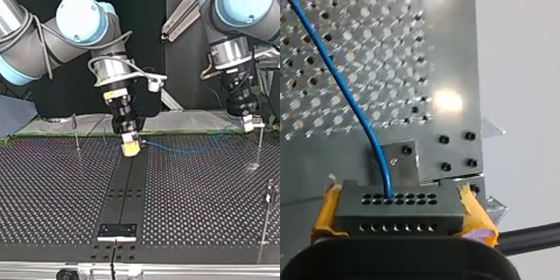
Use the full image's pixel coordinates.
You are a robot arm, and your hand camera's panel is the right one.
- Give me the depth of the point at (354,13). (in centimetres)
- Around 34.2cm
- Tell me the distance from the viewpoint to the point at (469,50). (in centimetres)
- Around 37.3cm
- Check whether the distance from the camera to the point at (418,71) is below 58cm.
- Yes
- How far apart, point to point, are the point at (418,71) and the point at (414,181), in centimetres?
- Around 11.5cm
- is the point at (448,75) more distant from the lens than the point at (540,151)
- No
- What is the depth value of the point at (414,181), in centimetres?
- Around 37.5cm
- The point at (294,108) — depth, in centimetres?
- Around 34.2cm
